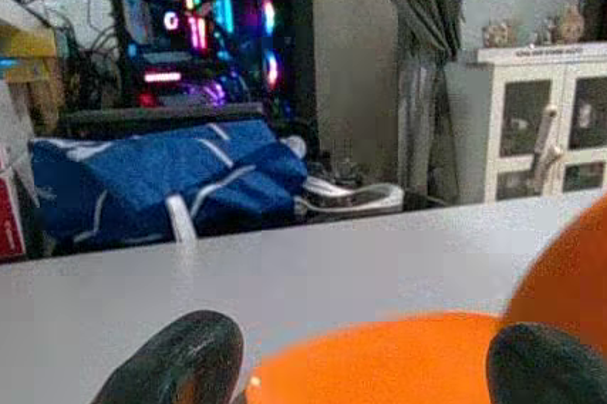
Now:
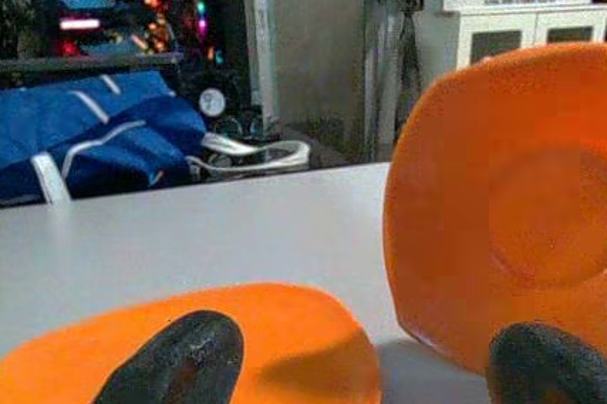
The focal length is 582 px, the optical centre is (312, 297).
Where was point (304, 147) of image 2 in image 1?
[397, 190]
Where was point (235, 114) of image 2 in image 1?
[314, 159]
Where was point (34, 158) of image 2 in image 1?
[168, 200]
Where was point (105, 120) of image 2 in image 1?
[230, 165]
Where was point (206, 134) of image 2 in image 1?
[308, 177]
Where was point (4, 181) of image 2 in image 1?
[135, 221]
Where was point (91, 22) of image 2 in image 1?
[173, 74]
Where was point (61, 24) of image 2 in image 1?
[145, 77]
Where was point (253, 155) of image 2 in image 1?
[351, 197]
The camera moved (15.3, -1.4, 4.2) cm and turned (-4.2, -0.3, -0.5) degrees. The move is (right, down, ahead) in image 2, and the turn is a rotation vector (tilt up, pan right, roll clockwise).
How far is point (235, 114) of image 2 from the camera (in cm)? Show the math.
Same point in image 1: (314, 159)
Lens distortion: small
With the camera's turn undone = (314, 159) rotated by (4.2, 0.3, 0.5) degrees = (319, 113)
Shift in x = 319 - 235 = 84 px
Pixels from centre = 319 - 312 = 7 px
Depth = (focal length · move right - pixels from centre · move ahead) / shift = (582 · 15.3 - 7 · 4.2) / 84 = (8904.6 - 29.4) / 84 = 8875.2 / 84 = 105.7 cm
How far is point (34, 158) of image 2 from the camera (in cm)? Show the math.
Same point in image 1: (168, 200)
Lens distortion: small
With the camera's turn undone = (168, 200) rotated by (4.2, 0.3, 0.5) degrees = (170, 154)
Shift in x = 170 - 34 = 136 px
Pixels from centre = 170 - 312 = -142 px
Depth = (focal length · move right - pixels from centre · move ahead) / shift = (582 · 15.3 - (-142) · 4.2) / 136 = (8904.6 - (-596.4)) / 136 = 9501 / 136 = 69.9 cm
